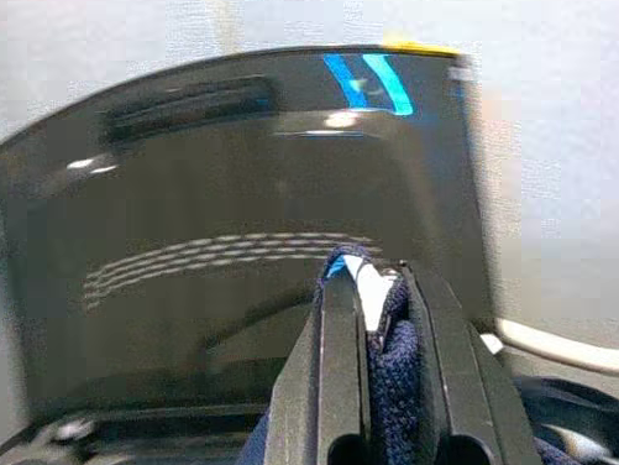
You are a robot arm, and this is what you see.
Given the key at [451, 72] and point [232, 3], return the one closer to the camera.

I don't see a key.

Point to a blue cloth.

[393, 366]

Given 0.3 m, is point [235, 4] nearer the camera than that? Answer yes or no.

No.

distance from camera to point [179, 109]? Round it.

0.42 m.

